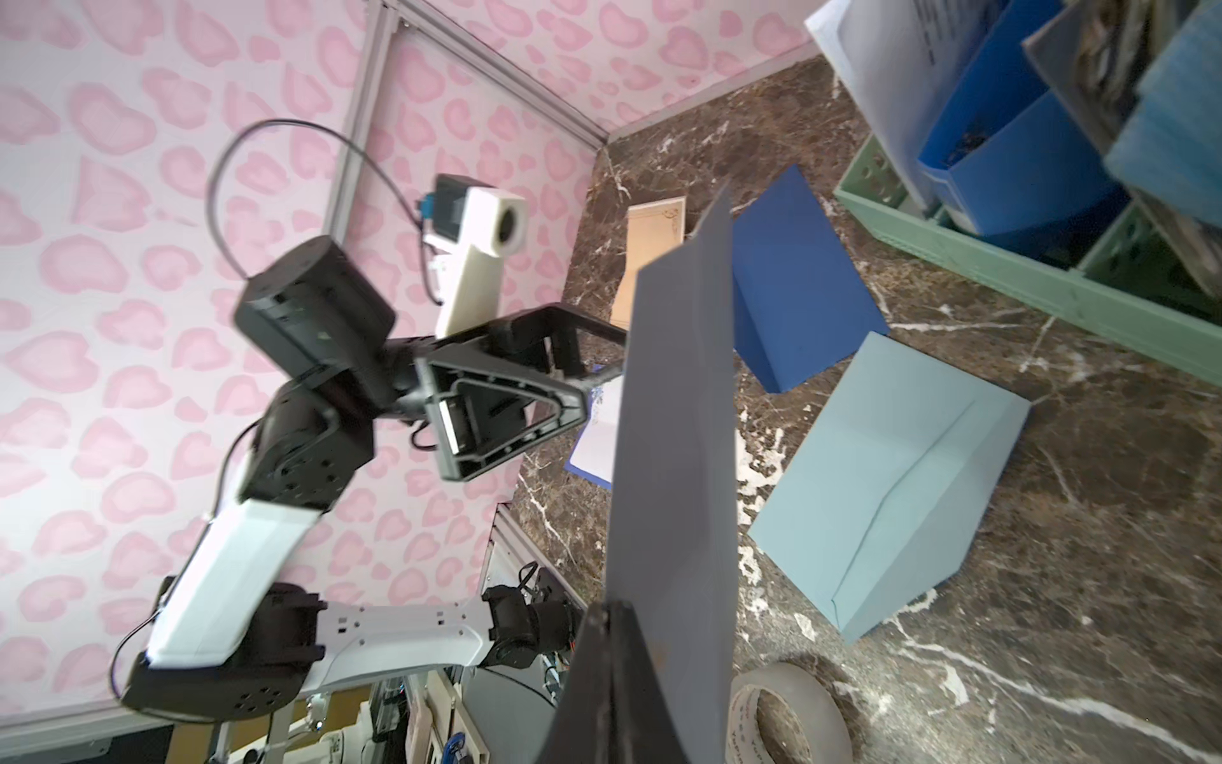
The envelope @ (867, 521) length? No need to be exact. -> 220 mm
